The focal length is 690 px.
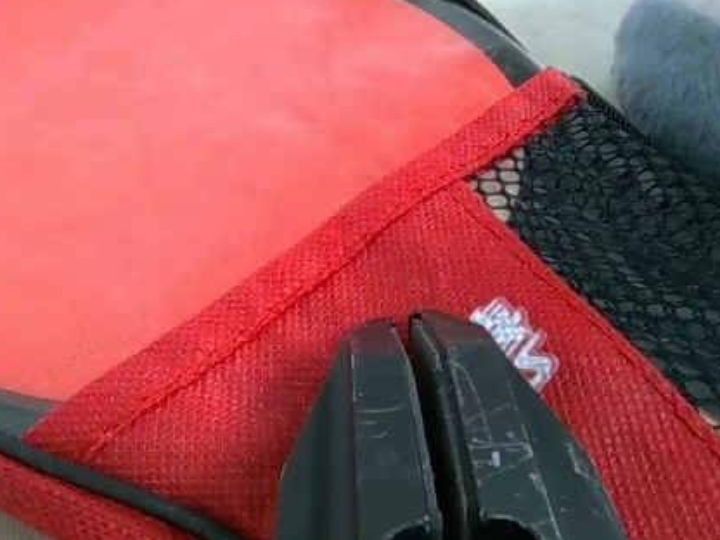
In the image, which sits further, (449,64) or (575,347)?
(449,64)

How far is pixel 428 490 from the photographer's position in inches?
2.44

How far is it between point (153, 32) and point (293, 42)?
0.107 ft

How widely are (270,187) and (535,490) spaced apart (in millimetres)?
82

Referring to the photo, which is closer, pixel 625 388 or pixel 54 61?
pixel 625 388

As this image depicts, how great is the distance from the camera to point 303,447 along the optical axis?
72mm

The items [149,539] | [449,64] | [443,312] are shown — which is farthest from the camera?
[449,64]

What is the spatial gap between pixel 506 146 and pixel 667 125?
4.3 centimetres

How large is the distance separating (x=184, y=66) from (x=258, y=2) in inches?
1.25

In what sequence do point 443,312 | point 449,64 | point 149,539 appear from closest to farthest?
point 149,539
point 443,312
point 449,64

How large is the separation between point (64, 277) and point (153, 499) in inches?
1.76

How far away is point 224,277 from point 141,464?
0.04 metres

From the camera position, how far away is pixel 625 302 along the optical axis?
0.12 meters

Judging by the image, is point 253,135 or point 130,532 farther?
point 253,135

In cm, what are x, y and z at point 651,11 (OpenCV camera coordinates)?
(6.5, -5.8, 15.2)

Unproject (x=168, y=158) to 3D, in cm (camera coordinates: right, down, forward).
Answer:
(-3.7, -2.2, 13.1)

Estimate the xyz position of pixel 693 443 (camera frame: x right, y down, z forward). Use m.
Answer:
(0.045, 0.024, 0.094)

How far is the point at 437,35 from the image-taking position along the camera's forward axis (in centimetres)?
16.4

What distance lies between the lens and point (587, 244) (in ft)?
0.41

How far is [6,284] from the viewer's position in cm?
10.9

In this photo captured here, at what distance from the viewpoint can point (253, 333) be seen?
0.10 meters

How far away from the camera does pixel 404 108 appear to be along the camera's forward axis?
0.480 feet

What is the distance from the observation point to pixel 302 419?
3.77 inches
